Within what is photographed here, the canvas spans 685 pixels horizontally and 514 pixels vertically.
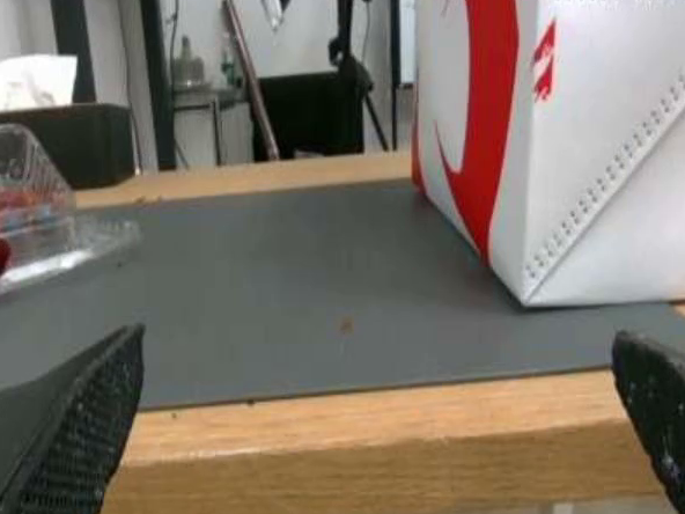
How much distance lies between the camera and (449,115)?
31.7cm

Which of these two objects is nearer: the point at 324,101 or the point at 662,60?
the point at 662,60

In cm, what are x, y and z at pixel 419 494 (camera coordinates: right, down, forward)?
(2.4, 5.7, 17.6)

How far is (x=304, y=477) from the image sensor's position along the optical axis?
0.174 metres

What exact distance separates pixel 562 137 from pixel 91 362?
194 mm

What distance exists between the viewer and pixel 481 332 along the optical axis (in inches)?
9.07

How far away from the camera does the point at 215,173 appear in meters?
0.758

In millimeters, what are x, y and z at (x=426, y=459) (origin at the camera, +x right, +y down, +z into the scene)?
(26, 48, 174)

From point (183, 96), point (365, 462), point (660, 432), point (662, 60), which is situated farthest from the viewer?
point (183, 96)

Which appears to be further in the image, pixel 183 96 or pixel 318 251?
pixel 183 96

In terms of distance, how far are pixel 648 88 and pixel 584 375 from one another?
9.5cm

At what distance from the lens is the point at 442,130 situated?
0.334m

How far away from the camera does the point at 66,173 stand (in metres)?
0.709

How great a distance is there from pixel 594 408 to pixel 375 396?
71mm

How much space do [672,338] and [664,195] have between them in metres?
0.050

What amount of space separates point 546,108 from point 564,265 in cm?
5.0

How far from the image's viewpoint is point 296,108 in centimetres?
267.2

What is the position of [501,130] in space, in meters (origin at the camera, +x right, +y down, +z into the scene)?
(0.070, -0.041, 0.255)

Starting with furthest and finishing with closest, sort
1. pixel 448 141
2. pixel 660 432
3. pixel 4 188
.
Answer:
pixel 4 188
pixel 448 141
pixel 660 432

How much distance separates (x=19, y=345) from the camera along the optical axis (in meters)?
0.257

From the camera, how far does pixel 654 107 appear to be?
23.2cm

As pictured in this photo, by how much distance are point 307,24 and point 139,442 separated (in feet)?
8.893

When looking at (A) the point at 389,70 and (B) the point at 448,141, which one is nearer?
(B) the point at 448,141
